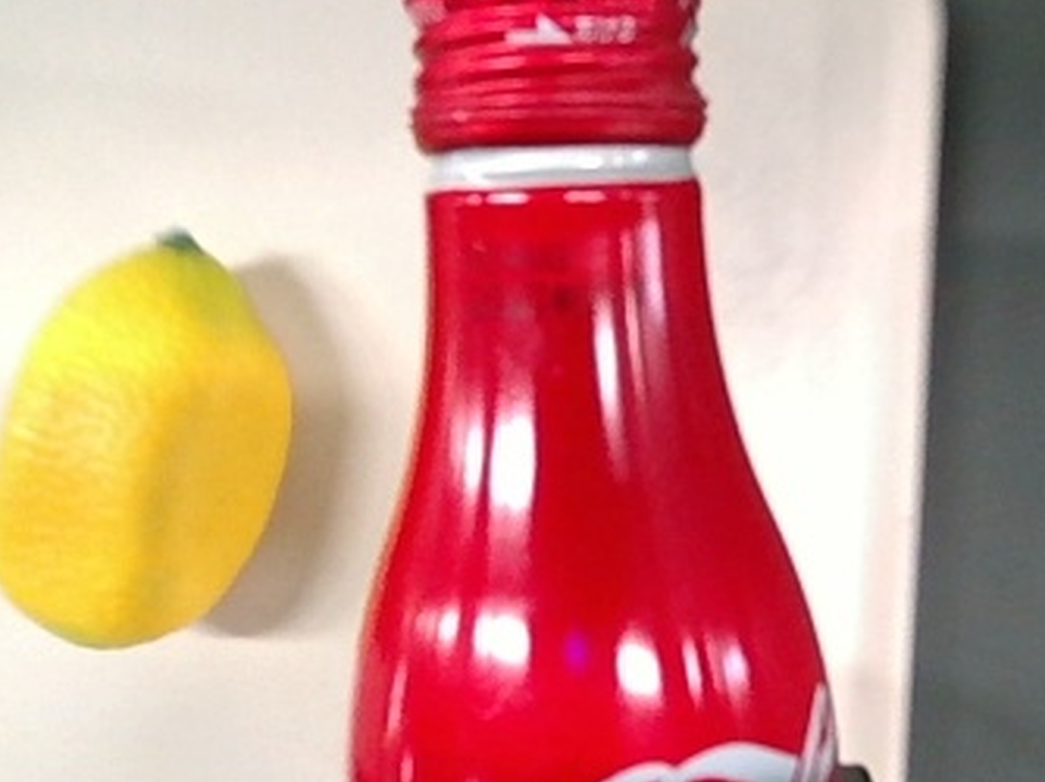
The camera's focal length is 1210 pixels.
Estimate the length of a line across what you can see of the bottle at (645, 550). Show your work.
Actual size ≈ 3.7 cm
Edge pixels: (386, 550), (786, 550)
Size in pixels = 786 − 386 = 400 px
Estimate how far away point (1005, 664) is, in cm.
26.7
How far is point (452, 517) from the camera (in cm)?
10.6
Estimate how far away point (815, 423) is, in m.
0.27
